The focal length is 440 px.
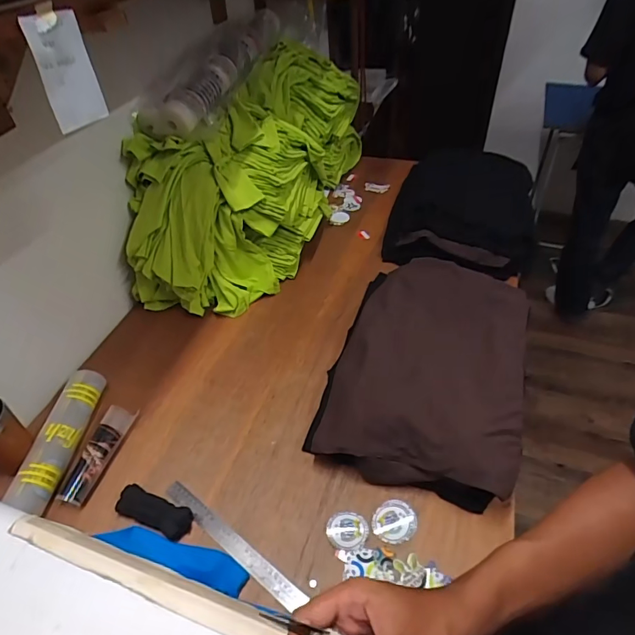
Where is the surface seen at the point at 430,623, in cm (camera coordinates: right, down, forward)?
(7.7, 20.8, 29.6)

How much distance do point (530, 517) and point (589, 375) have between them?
2.467 feet

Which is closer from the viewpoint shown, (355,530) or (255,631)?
(255,631)

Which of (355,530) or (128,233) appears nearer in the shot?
(355,530)

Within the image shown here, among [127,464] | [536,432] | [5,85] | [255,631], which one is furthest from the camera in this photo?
[536,432]

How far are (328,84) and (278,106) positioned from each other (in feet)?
0.59

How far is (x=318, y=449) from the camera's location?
2.375 feet

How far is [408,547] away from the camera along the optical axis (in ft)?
2.20

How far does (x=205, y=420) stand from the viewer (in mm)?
843

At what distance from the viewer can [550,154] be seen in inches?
75.45

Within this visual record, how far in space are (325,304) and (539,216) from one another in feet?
5.47

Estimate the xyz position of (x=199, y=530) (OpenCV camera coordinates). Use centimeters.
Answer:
(-19.1, 34.3, 70.2)

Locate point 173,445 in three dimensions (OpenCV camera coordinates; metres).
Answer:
(-0.267, 0.238, 0.811)

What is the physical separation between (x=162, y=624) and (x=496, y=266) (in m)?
0.99

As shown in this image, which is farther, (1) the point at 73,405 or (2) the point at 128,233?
(2) the point at 128,233

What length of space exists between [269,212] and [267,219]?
1.8cm

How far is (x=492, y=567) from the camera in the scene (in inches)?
13.34

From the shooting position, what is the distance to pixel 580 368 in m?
1.86

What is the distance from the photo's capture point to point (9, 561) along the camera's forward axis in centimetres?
51.5

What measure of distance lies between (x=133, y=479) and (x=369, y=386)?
17.80 inches

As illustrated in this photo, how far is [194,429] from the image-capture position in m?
0.83

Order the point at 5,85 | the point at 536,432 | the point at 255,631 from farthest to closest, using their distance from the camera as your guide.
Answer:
the point at 536,432 > the point at 5,85 > the point at 255,631

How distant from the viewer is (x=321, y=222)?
123.4 cm
